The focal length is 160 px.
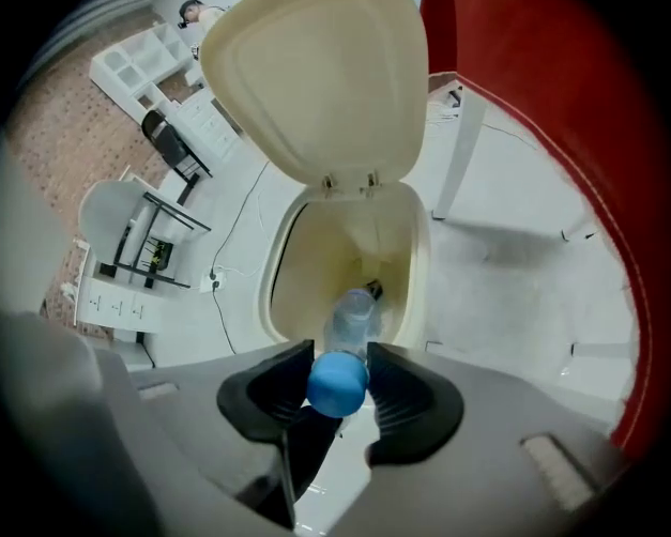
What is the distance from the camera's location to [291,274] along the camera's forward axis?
267mm

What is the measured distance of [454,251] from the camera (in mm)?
503

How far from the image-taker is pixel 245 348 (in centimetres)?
64.8

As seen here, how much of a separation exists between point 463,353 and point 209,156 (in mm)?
2346

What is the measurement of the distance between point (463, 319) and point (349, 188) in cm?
53.8

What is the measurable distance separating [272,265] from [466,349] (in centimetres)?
60.7

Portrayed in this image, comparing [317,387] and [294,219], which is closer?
[317,387]

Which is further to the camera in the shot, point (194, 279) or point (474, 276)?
point (194, 279)

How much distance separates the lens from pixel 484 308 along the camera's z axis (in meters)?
0.422

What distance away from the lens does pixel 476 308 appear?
431 millimetres

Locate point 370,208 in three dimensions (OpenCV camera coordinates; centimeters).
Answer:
(5.4, -9.3, 23.7)

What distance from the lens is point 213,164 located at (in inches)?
50.91

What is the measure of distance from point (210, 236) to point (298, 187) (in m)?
0.734

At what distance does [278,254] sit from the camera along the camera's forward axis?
0.236m

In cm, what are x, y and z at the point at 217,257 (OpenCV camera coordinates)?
(-73.0, -6.6, 87.8)

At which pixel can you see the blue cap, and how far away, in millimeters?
(337, 384), 74 millimeters

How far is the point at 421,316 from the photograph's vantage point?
15.7 centimetres

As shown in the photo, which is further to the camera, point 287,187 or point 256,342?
point 287,187
